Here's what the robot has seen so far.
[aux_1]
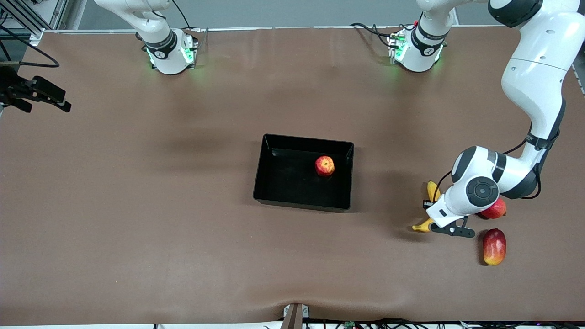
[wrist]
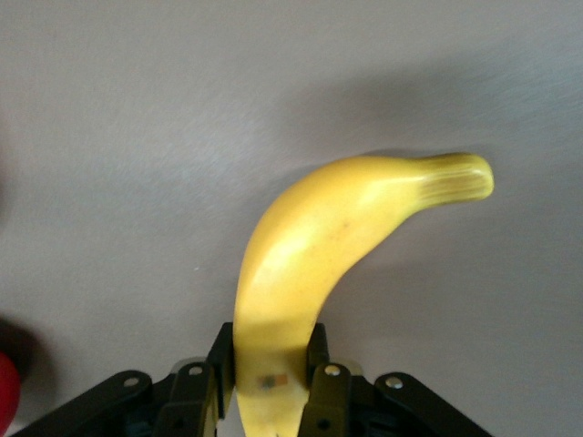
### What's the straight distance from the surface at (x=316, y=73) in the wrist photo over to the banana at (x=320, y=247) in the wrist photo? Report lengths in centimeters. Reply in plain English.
distance from the surface at (x=316, y=73) in the wrist photo to the banana at (x=320, y=247) in the wrist photo is roughly 7.8 cm

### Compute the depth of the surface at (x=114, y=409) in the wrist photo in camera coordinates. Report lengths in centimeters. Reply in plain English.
The distance from the camera to the surface at (x=114, y=409) in the wrist photo comes out to 9.9 cm.

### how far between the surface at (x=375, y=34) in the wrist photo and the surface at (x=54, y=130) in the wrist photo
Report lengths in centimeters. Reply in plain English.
The distance of the surface at (x=375, y=34) in the wrist photo from the surface at (x=54, y=130) in the wrist photo is about 16.0 cm.

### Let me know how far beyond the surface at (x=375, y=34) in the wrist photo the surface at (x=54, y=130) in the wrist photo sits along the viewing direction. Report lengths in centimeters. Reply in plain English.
Along the depth axis, the surface at (x=54, y=130) in the wrist photo lies beyond the surface at (x=375, y=34) in the wrist photo by 3.0 cm.

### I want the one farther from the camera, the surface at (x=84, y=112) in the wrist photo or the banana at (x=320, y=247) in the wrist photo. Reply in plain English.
Between the surface at (x=84, y=112) in the wrist photo and the banana at (x=320, y=247) in the wrist photo, the object deeper in the scene is the surface at (x=84, y=112) in the wrist photo.

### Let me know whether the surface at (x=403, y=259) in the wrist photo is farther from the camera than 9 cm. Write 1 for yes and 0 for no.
1

